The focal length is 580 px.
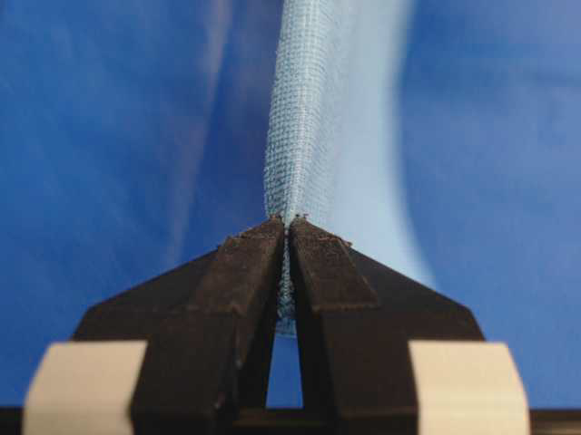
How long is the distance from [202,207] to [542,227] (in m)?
0.168

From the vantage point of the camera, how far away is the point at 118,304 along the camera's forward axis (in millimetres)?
94

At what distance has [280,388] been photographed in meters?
0.270

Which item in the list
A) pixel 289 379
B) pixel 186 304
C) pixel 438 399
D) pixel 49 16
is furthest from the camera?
pixel 49 16

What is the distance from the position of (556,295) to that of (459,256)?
0.154 feet

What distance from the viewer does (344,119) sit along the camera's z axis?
28.6cm

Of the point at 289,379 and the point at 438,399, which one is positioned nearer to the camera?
the point at 438,399

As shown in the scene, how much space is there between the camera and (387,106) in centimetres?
29.4

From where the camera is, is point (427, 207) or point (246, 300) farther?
point (427, 207)

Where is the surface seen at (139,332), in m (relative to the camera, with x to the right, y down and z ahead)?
(-0.021, 0.018, 0.088)

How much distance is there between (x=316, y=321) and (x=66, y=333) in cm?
23.0

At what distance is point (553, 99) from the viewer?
28.6cm

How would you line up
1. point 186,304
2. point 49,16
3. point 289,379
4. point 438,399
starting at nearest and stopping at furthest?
point 438,399 → point 186,304 → point 289,379 → point 49,16

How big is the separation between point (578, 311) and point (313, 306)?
210mm

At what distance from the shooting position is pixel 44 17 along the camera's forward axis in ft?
1.146

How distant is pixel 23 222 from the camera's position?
314 millimetres

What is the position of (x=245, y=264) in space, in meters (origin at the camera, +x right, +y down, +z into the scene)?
(-0.007, 0.010, 0.117)

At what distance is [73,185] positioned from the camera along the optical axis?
0.317 m

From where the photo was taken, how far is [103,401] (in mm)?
70

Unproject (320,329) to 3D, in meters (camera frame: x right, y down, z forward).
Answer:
(0.007, 0.019, 0.095)

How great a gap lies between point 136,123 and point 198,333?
25.3 cm

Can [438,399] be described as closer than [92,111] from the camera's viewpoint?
Yes

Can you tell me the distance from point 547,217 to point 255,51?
0.175m
